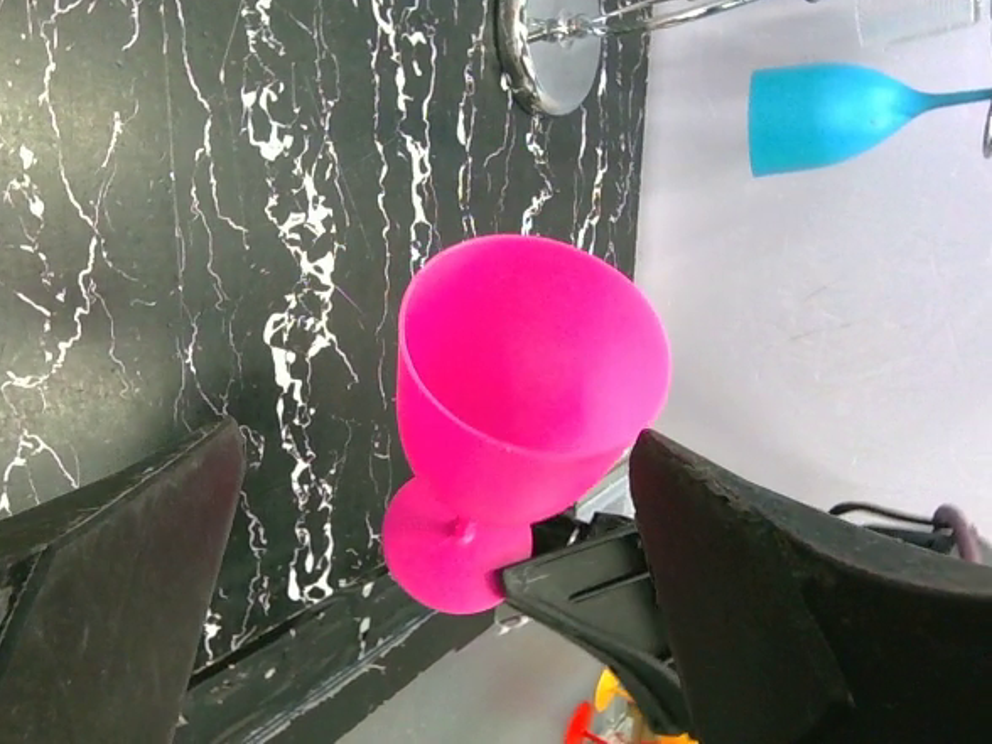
(1) The pink cup — left of the gripper or not? (yes/no)
Solution: No
(2) Distance from the jaw tips to the pink cup along the approach axis, in centimeters? No need to be exact. Tell me briefly.
Solution: 6 cm.
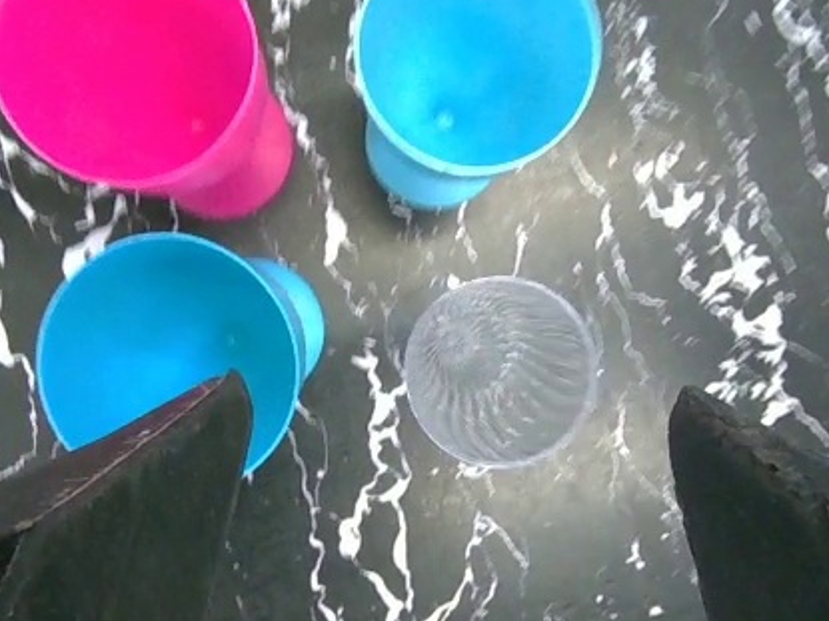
(3) The pink cup at pixel 122,54 — left of the gripper or not? (yes/no)
Solution: Yes
(4) Distance from the jaw tips to the pink cup at pixel 122,54 along the approach axis, in centimeters? No need to be exact. Tell me briefly.
Solution: 19 cm.
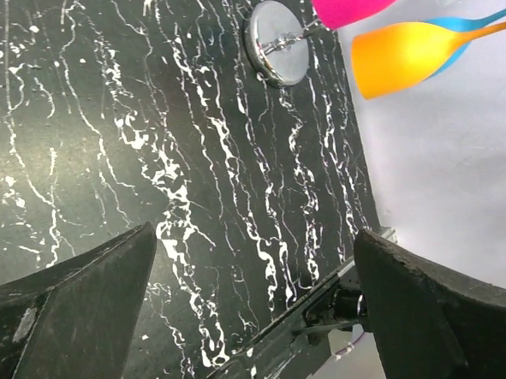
(5) The pink cup — left of the gripper or not? (yes/no)
Solution: No
(6) Distance from the jaw tips to the pink cup along the approach axis, in centimeters? No need to be exact. Tell me briefly.
Solution: 30 cm.
